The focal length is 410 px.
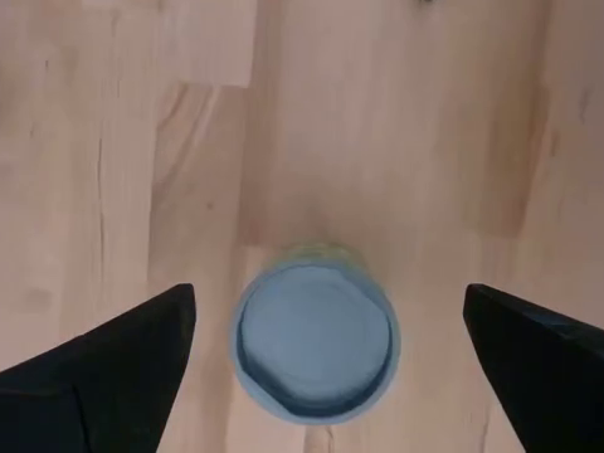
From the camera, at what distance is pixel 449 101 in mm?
195

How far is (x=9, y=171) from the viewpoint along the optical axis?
0.214 meters

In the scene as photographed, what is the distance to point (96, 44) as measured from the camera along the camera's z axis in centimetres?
20.6

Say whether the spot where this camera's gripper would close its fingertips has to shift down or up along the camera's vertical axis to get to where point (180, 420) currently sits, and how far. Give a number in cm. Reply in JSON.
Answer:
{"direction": "down", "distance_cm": 8.5}

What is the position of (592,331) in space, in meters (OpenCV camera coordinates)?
(0.055, 0.020, 0.078)

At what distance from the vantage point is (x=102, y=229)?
213 mm

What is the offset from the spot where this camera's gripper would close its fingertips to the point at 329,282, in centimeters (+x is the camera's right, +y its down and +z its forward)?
(0.1, 0.2, 4.4)

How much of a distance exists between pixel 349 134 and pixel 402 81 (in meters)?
0.035

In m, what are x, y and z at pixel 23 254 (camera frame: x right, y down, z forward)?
(-0.150, 0.015, 0.216)

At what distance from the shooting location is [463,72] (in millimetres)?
194

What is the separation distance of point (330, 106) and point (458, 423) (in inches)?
6.77

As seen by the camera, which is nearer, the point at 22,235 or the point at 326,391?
the point at 326,391

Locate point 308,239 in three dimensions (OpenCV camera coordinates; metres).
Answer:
(0.003, 0.007, 0.205)

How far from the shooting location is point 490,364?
0.317 ft

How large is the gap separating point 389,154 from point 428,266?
0.058 metres

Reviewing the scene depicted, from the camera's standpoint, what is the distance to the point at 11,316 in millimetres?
219

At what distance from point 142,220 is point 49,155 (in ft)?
0.198

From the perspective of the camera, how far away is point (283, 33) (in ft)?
0.652

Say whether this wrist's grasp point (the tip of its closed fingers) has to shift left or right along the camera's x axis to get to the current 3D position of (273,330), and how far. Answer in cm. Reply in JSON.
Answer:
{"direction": "left", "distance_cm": 2.0}

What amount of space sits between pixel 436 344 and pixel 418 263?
4.2 centimetres

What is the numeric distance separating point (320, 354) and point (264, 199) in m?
0.083

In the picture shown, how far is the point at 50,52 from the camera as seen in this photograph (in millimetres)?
208

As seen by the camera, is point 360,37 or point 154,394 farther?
point 360,37

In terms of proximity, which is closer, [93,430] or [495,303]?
[93,430]

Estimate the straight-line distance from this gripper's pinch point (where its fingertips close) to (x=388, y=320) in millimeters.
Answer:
49

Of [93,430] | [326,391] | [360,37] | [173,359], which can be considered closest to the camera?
[93,430]

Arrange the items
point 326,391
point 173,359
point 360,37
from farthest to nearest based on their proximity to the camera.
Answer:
point 360,37
point 326,391
point 173,359
